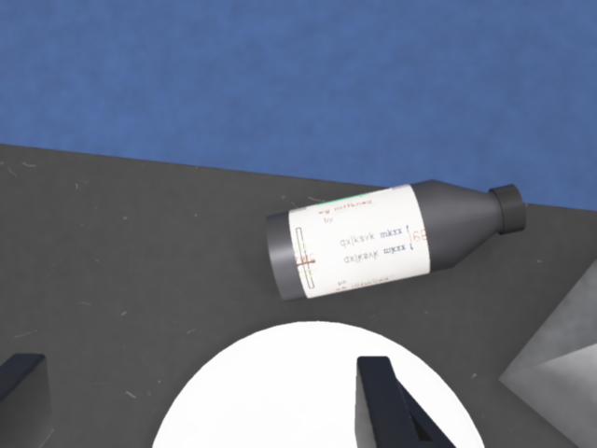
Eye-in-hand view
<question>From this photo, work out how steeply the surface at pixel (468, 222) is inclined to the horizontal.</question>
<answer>approximately 36 deg</answer>
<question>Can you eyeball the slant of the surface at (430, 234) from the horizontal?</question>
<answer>approximately 28 deg</answer>
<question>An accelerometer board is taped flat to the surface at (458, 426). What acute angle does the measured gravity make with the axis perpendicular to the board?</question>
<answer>approximately 26 deg</answer>
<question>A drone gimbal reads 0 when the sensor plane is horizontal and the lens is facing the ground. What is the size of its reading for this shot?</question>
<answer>approximately 22 deg</answer>
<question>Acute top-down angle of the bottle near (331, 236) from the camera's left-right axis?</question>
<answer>approximately 10 deg</answer>
